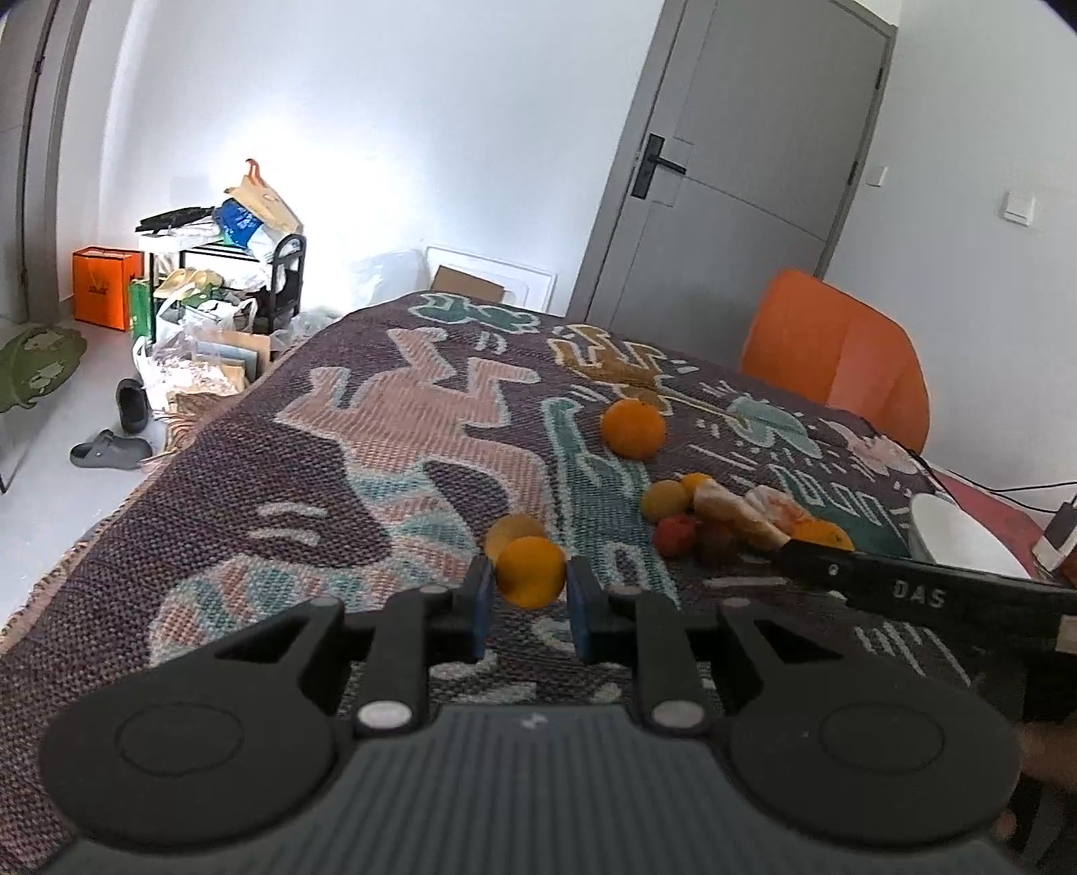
Query: Compared with 0.8 inches, is the small round orange fruit near (633, 429) narrower?
Result: No.
Query: Someone wants to drag the yellowish fruit near (667, 499) to the patterned woven cloth near (361, 475). Do they drag it right or left in the picture?
Result: Left.
Query: In this photo, with respect to the small round orange fruit near (633, 429), does the patterned woven cloth near (361, 475) appear left or right?
Result: Left.
